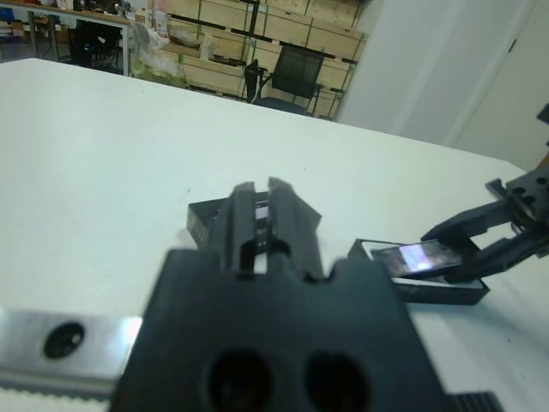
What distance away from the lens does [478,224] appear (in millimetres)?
209

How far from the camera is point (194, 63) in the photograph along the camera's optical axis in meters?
2.294

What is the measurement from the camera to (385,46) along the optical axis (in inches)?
84.41

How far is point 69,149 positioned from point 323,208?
0.988 ft

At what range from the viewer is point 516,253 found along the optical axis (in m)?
0.182

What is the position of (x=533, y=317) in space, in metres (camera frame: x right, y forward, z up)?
(0.252, 0.221, -0.101)

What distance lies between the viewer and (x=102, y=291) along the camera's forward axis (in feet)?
0.514

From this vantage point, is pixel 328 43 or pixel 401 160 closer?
pixel 401 160

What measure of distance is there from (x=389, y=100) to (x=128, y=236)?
2.661 meters

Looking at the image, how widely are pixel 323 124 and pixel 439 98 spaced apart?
2.239m

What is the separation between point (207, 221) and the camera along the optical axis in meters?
0.196

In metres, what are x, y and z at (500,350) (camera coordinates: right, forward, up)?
(0.181, 0.183, -0.108)

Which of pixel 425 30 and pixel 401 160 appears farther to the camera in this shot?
pixel 425 30

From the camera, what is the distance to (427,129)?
2340 millimetres

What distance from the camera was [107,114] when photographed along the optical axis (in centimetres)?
39.6

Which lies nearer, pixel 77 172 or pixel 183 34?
pixel 77 172

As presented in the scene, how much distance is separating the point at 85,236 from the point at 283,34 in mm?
2713

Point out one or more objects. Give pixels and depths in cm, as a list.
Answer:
- lid (201,221): 19.5 cm
